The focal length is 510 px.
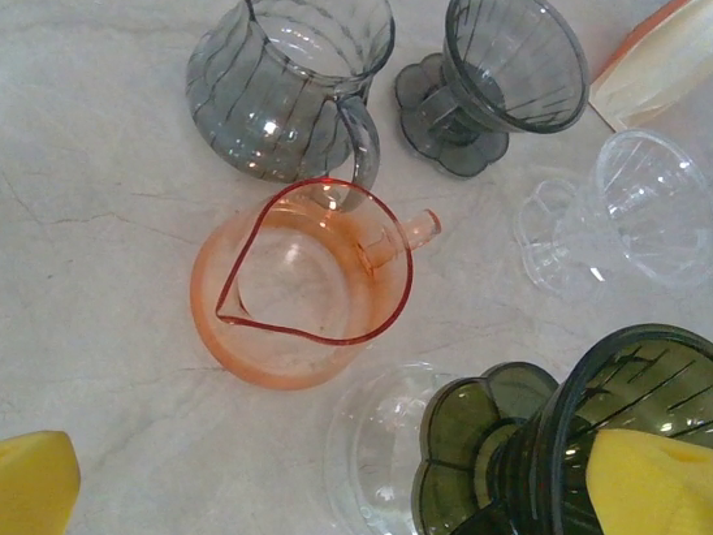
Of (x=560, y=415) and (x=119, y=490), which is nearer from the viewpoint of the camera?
(x=560, y=415)

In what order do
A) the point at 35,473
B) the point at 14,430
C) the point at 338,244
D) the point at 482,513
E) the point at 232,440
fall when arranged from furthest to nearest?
the point at 338,244, the point at 232,440, the point at 14,430, the point at 482,513, the point at 35,473

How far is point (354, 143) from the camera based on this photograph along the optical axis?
9.63 inches

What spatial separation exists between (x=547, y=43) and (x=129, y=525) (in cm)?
37.3

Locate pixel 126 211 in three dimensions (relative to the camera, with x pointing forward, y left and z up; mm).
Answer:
(269, 124, 30)

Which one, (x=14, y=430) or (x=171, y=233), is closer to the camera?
(x=14, y=430)

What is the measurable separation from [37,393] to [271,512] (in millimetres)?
130

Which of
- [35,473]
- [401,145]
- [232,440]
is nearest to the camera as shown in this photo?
[35,473]

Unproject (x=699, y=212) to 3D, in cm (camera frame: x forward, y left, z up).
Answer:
(35.1, -22.9, 3.6)

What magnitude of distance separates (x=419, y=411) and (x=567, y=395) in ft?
0.588

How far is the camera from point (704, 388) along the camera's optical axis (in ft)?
0.585

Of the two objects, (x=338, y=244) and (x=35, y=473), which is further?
(x=338, y=244)

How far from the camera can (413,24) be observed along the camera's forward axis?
1.292 ft

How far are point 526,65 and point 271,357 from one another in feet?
0.847

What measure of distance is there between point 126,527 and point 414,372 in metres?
0.177

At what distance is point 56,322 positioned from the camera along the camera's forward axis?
9.53 inches

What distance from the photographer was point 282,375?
28.2 centimetres

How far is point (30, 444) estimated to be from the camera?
0.261 ft

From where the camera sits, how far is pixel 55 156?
0.260m

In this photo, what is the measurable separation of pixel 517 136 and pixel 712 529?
1.241ft

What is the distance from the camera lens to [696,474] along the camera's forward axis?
0.074m

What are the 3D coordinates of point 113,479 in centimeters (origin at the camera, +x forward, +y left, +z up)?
(23.6, 11.6, -10.1)

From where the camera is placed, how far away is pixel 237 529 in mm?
254
